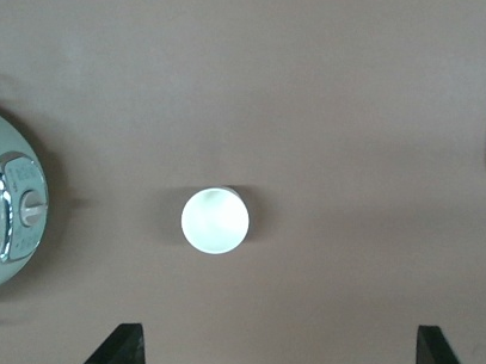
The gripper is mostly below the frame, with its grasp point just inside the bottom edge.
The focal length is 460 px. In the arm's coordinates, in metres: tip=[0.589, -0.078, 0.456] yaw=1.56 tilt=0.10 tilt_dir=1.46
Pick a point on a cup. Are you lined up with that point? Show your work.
Cup: at (214, 221)
Spot straight below the gripper: (267, 189)
Gap right in the image ≈ -0.063 m
Gap up in the image ≈ -0.026 m
Image right, in the arm's axes = (cos(yaw), sin(yaw)) = (cos(1.56), sin(1.56)) = (0.011, 1.000)
Image up, in the arm's axes = (-sin(yaw), cos(yaw)) = (-1.000, 0.011)
Move = gap right × image right + gap up × image up = -0.063 × (0.011, 1.000) + (-0.026) × (-1.000, 0.011) = (0.025, -0.063) m
Target = tip + move = (0.589, -0.078) + (0.025, -0.063) = (0.614, -0.141) m
Length of the move = √(0.025² + (-0.063)²) = 0.068 m
Lined up (within 0.02 m)? 0.068 ≥ 0.02, so no
